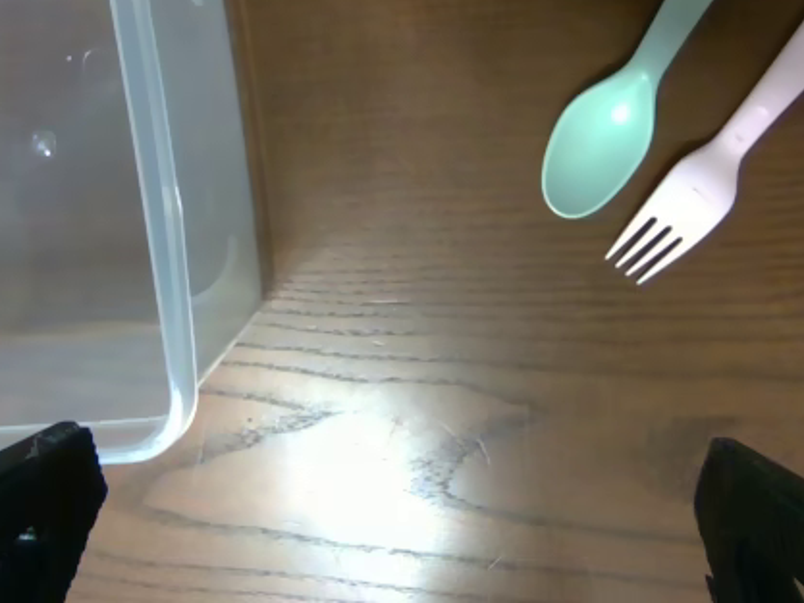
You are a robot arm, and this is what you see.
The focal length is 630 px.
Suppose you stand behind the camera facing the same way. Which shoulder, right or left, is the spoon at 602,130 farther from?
Left.
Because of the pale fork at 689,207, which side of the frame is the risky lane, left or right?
Right.
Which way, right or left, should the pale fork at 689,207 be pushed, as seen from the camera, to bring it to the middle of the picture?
Left.
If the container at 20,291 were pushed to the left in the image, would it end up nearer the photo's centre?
No.
